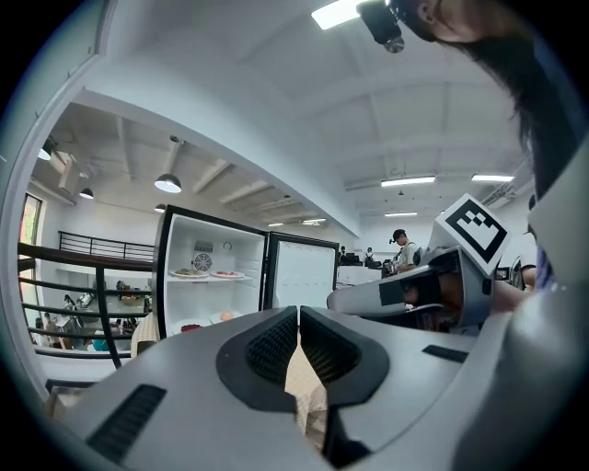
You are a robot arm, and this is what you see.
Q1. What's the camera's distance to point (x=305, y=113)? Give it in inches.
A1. 80.2 in

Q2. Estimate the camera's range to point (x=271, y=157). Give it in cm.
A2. 172.6 cm

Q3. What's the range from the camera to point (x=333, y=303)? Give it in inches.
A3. 5.0 in

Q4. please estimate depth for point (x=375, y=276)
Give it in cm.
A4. 168.0 cm

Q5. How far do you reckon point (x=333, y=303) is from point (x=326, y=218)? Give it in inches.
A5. 137.5 in

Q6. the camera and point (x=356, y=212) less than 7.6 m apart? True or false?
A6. true

